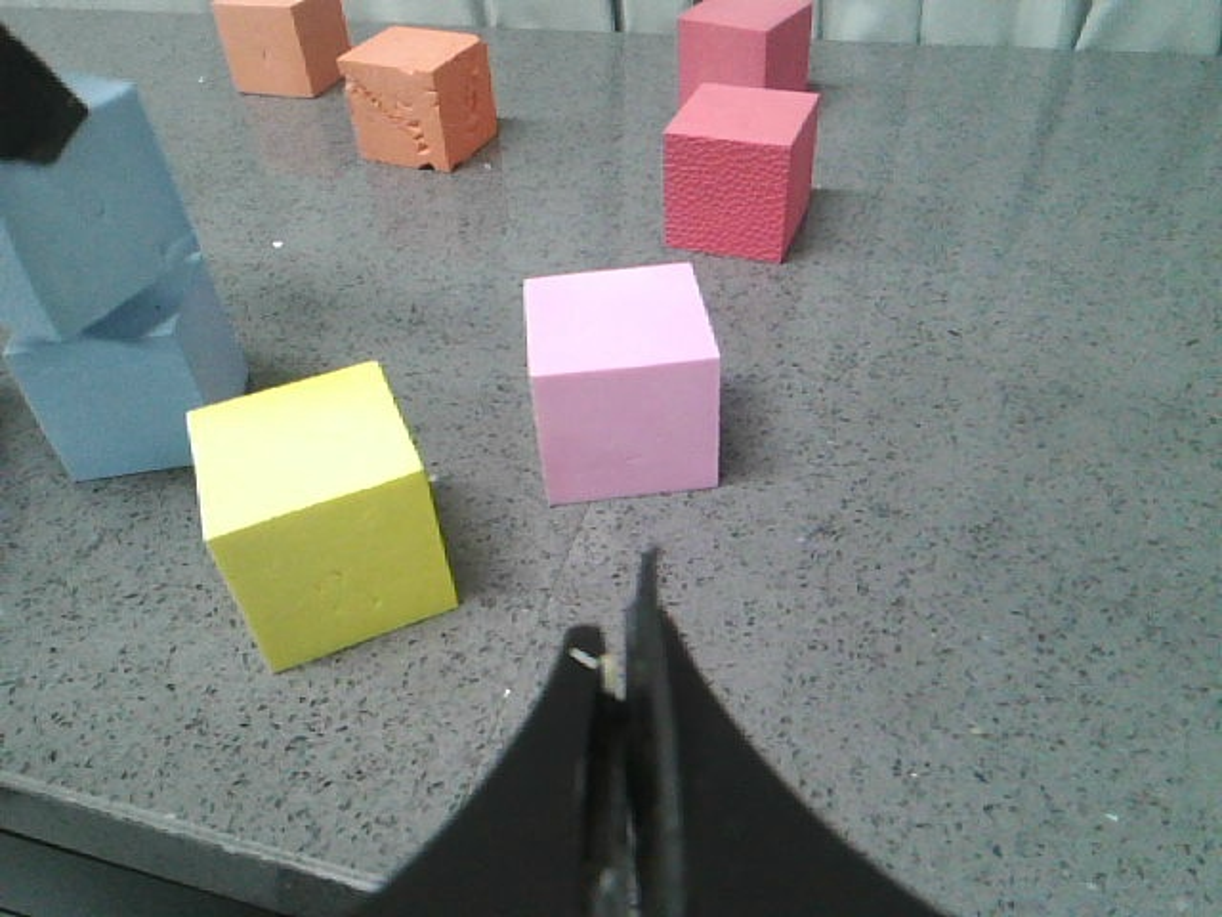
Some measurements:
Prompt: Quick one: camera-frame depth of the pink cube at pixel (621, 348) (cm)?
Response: about 30.9 centimetres

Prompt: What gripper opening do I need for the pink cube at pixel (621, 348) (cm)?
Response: about 6.1 centimetres

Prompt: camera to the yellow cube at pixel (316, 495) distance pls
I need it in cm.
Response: about 26.1 centimetres

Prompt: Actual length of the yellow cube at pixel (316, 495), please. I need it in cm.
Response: about 8.3 centimetres

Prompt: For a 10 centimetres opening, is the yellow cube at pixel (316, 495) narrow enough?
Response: yep

